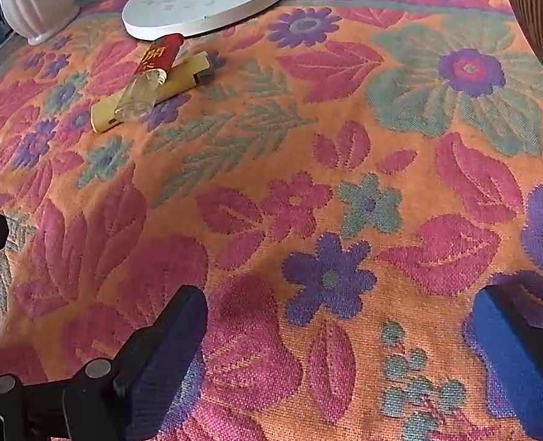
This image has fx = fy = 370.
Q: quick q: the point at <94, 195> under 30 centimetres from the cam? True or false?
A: True.
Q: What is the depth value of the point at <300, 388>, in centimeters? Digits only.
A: 11.0
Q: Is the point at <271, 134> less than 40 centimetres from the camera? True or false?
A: True.
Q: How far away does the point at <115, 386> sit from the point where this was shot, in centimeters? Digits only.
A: 7.2
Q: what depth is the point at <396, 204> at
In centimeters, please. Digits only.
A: 13.8
